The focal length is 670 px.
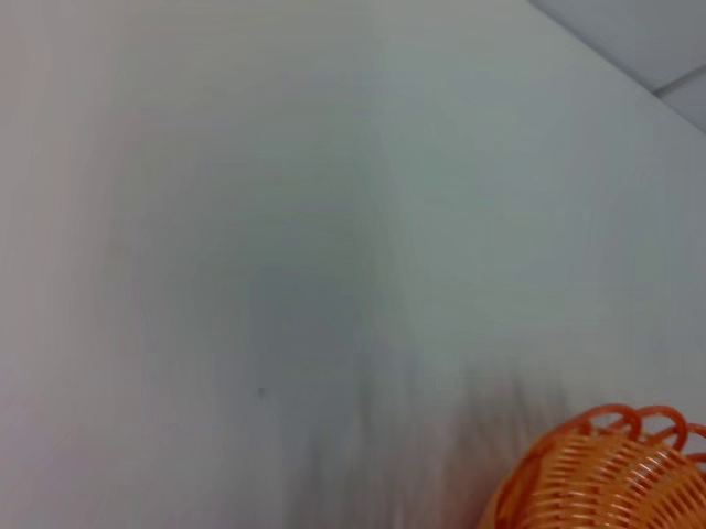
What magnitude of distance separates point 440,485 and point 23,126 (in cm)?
15.9

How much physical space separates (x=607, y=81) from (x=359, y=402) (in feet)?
1.07

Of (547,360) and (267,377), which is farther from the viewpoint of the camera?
(547,360)

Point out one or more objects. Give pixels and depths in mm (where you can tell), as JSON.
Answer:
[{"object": "bare desk", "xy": [276, 219], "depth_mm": 209}, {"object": "basket", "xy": [605, 473]}]

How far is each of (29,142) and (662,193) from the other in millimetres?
387

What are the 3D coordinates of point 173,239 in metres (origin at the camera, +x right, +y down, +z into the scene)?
(-0.047, -0.008, 0.183)

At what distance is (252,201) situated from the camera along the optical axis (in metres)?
0.20

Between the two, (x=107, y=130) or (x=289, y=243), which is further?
(x=289, y=243)

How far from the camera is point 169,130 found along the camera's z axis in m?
0.20

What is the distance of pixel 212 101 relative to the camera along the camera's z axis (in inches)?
8.23

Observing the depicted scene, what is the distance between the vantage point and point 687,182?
0.47 m

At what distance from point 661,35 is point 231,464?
0.40 metres

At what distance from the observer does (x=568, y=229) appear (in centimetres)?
33.3

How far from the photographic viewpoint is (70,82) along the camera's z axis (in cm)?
17.9

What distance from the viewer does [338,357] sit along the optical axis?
206 mm

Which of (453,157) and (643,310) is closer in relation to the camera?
(453,157)

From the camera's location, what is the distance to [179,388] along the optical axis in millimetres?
169

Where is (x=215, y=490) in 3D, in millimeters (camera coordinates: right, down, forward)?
(-32, 55, 166)
